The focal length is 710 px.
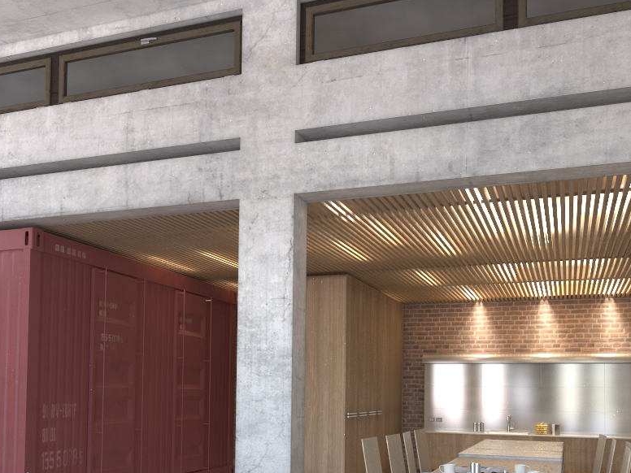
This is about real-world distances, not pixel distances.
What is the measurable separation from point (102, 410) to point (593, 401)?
8244 mm

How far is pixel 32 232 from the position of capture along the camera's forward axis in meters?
7.40

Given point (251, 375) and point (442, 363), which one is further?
point (442, 363)

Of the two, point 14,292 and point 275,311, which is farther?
point 14,292

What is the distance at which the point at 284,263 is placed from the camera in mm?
6266

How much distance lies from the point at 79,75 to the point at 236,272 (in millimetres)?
3829

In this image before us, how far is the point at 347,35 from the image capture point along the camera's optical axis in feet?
21.7

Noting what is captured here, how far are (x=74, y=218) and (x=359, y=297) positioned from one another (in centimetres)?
481

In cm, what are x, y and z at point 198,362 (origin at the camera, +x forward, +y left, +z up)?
(1045, 175, -187)

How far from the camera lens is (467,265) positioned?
9720 millimetres

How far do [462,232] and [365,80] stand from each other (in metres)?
2.25

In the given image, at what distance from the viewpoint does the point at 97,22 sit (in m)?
7.41

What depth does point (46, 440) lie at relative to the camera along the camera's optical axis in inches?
286

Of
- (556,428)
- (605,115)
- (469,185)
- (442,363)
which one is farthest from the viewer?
(442,363)

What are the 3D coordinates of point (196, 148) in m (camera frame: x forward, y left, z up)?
(6.95, 1.13, 0.81)

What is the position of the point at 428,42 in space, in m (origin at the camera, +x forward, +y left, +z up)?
(6.33, -0.93, 1.57)

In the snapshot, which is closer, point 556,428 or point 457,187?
point 457,187

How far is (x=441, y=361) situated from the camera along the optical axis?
1279 cm

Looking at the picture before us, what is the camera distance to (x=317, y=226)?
25.1ft

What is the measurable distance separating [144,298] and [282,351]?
3478mm

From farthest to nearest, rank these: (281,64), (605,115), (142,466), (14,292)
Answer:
(142,466), (14,292), (281,64), (605,115)

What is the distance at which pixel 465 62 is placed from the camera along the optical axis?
6.09 m

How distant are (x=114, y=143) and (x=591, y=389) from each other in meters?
8.99
